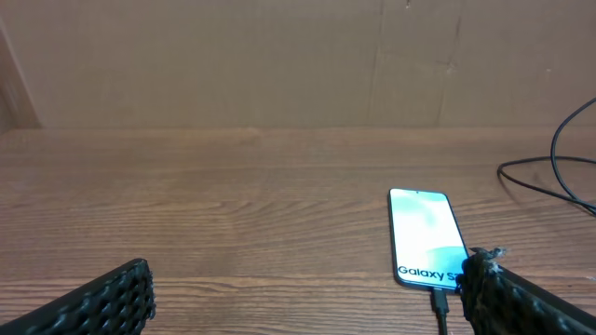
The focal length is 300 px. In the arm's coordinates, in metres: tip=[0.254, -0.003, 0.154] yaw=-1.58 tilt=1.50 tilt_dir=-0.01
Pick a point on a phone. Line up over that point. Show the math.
Phone: at (426, 241)
Where the gripper would land: below the image
Offset right in the image ≈ 0.144 m
Offset up in the image ≈ 0.178 m
Image right, in the arm's axes = (cos(yaw), sin(yaw)) = (cos(-1.58), sin(-1.58)) = (-0.009, -1.000)
Image up, in the arm's axes = (-sin(yaw), cos(yaw)) = (1.000, -0.009)
Move = offset right × image right + offset up × image up = 0.144 × (-0.009, -1.000) + 0.178 × (1.000, -0.009) = (0.177, -0.146) m
Target = tip + move = (0.254, -0.003) + (0.177, -0.146) = (0.431, -0.149) m
Distance to move = √(0.177² + (-0.146)²) = 0.229 m
Already lined up (within 0.02 m)? 0.229 ≥ 0.02, so no
